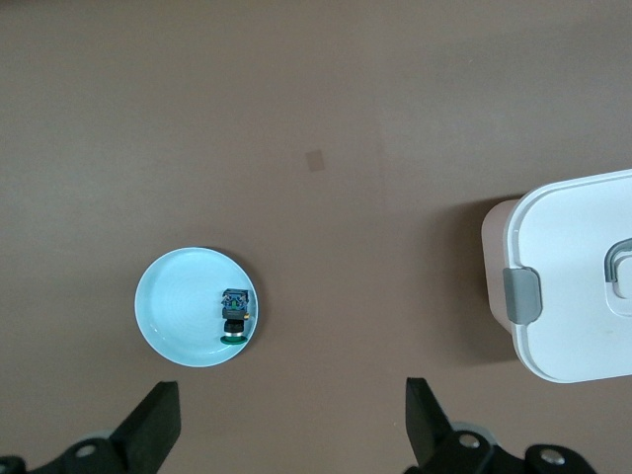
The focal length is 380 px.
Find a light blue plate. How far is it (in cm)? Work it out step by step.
Location: (181, 288)
Opposite edges: (196, 248), (196, 366)
Span in pixels = 366 - 248 = 118 px
Actual span: about 18.1 cm
Depth = focal length * actual span / span in pixels = 380 * 18.1 / 118 = 58.3 cm
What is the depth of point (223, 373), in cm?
60.0
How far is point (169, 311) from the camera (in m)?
0.586
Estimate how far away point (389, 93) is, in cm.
54.8
